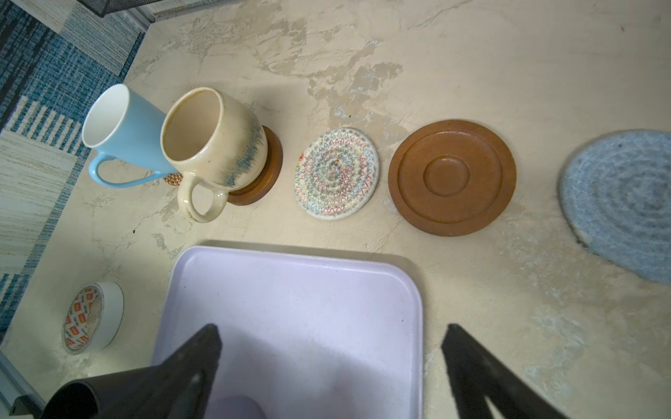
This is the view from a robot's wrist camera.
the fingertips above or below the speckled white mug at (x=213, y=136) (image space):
Below.
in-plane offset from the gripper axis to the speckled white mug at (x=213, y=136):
4.6 inches to the left, 1.7 inches up.
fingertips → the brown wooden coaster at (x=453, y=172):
7.7 inches.
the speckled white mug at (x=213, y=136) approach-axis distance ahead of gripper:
6.7 inches.
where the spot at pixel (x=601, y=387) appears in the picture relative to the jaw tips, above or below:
Below.
